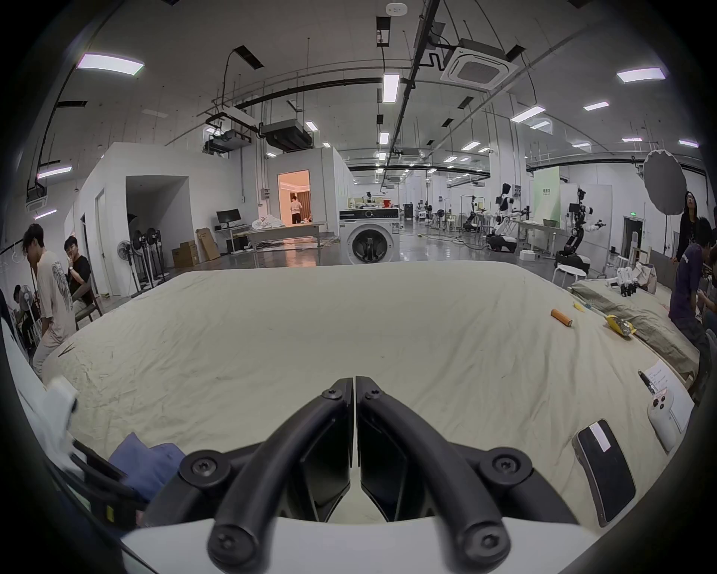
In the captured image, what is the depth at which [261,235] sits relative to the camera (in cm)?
201.7

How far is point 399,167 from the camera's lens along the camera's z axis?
652.2 cm

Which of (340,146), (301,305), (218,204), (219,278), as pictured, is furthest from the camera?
(340,146)

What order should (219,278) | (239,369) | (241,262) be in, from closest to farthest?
(239,369) → (219,278) → (241,262)

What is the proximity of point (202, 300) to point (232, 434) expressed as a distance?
60.6 cm

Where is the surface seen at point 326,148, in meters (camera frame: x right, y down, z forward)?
(-1.017, -4.403, 5.773)

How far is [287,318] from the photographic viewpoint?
20.34 inches

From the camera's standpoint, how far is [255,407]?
25.8 centimetres

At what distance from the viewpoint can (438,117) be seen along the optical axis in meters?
5.809

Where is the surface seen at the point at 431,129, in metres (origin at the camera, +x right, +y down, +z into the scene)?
(2.695, -5.873, 6.165)

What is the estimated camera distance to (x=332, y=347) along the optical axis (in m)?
0.401

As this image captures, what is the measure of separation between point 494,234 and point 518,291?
14.569 feet

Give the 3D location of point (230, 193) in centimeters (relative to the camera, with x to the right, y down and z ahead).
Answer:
(-394.7, -289.8, 531.7)

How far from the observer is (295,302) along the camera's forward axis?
61.1 centimetres

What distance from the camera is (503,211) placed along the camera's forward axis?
12.290 feet

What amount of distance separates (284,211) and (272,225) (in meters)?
5.233

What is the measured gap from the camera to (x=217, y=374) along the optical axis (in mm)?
314

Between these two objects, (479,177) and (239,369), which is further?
(479,177)

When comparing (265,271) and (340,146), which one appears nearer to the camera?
(265,271)

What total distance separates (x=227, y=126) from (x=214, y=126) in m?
0.528

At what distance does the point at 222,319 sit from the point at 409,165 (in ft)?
25.722

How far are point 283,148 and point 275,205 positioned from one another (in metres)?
1.938
